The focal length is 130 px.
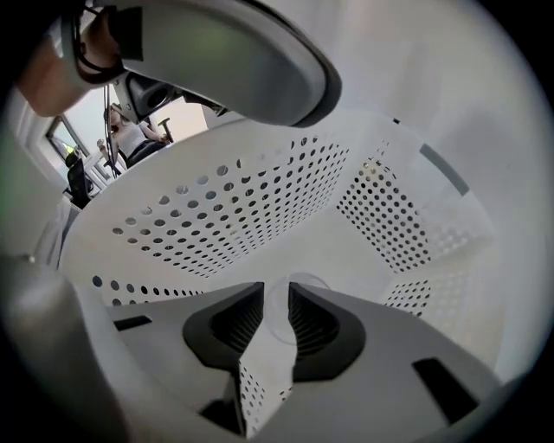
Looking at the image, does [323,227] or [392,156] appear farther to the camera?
[323,227]

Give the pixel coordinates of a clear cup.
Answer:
[277, 300]

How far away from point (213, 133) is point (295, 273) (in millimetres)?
232

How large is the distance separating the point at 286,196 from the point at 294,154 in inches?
2.31

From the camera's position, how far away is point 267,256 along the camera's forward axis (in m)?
0.237

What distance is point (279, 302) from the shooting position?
0.212 metres

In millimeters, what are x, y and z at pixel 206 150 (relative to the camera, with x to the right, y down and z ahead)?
(-47, -47, 75)

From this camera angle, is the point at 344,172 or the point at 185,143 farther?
the point at 344,172

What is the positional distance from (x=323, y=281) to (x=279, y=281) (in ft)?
0.268

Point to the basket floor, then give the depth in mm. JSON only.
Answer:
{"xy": [346, 251], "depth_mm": 238}

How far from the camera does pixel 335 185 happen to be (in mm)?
216

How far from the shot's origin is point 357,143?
0.156 m

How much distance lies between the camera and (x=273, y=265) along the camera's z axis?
23.3cm

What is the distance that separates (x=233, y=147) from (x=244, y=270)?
0.669 ft

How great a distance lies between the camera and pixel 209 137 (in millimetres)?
70

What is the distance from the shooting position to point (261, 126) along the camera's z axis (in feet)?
0.273

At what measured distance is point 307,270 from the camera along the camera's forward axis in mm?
229

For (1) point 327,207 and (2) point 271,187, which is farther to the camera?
(1) point 327,207

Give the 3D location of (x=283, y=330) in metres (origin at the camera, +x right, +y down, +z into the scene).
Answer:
(0.012, 0.198, 0.196)
